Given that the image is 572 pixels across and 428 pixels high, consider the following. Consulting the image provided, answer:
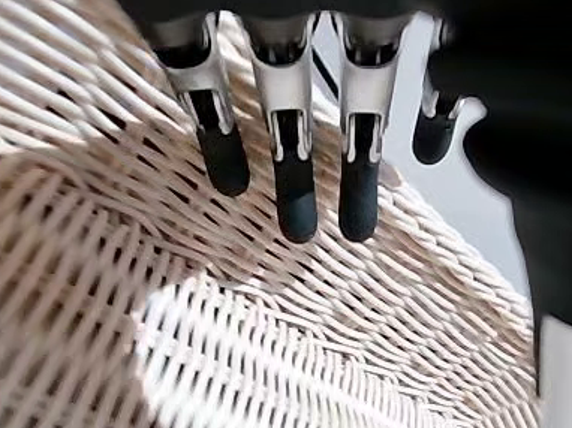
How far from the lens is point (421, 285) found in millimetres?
181

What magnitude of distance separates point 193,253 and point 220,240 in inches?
0.40

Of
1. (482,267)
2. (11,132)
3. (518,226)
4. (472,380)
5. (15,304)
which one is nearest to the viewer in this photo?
(518,226)

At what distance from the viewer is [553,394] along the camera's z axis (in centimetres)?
6.8

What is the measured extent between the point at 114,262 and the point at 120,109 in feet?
0.137

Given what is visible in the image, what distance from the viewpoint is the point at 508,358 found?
212 mm

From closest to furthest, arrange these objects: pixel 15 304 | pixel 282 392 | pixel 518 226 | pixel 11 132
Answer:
pixel 518 226 → pixel 15 304 → pixel 11 132 → pixel 282 392

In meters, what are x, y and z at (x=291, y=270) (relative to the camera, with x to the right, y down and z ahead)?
(0.002, 0.020, 0.168)

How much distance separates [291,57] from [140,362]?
0.283 ft

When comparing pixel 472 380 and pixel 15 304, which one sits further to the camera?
pixel 472 380

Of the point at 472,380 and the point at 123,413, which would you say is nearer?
the point at 123,413

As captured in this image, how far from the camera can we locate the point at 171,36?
0.330ft

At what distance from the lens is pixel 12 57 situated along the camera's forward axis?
0.125m

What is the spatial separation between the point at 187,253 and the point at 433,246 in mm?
87

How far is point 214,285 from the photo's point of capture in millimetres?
160

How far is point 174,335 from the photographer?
0.451ft

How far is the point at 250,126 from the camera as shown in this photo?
0.141m

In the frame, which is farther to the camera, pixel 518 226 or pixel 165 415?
pixel 165 415

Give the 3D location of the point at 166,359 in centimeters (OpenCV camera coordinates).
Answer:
(-3.4, 4.2, 13.2)

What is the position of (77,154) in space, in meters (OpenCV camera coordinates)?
(-0.058, -0.016, 0.138)

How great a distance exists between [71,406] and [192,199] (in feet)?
0.224

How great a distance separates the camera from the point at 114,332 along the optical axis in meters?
0.125
